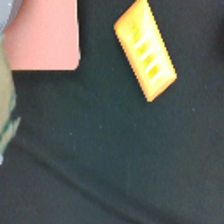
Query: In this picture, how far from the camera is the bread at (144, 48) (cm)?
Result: 27.7 cm
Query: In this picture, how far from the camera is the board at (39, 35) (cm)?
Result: 26.6 cm
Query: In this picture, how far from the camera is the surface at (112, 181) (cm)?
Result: 36.3 cm
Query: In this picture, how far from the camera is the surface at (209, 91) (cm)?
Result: 31.7 cm
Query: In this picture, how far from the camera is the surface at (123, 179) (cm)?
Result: 36.2 cm
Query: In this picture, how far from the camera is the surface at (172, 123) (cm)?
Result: 33.2 cm
